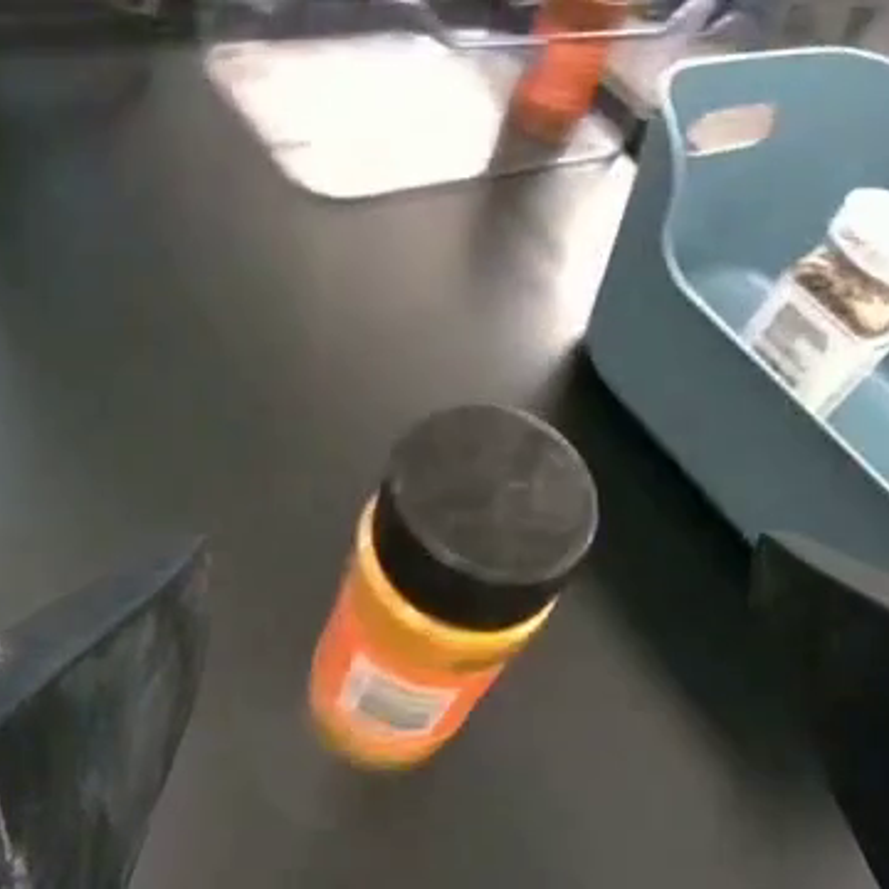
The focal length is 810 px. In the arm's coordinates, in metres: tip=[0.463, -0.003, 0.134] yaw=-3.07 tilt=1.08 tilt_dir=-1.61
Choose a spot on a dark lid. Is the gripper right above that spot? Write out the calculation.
Dark lid: pixel (455, 581)
Spot straight below the gripper: (352, 846)
Error right in the image ≈ 0.003 m
Error up in the image ≈ 0.021 m
Image right, in the arm's axes = (cos(yaw), sin(yaw)) = (cos(-3.07), sin(-3.07)) = (-0.997, -0.072)
Image up, in the arm's axes = (-sin(yaw), cos(yaw)) = (0.072, -0.997)
Move = error right * image right + error up * image up = 0.003 * (-0.997, -0.072) + 0.021 * (0.072, -0.997) = (-0.001, -0.021) m
Target = tip + move = (0.463, -0.003) + (-0.001, -0.021) = (0.462, -0.024) m
Distance to move = sqrt((-0.001)^2 + (-0.021)^2) = 0.021 m
Lined up (within 0.02 m)? 0.021 >= 0.02, so no
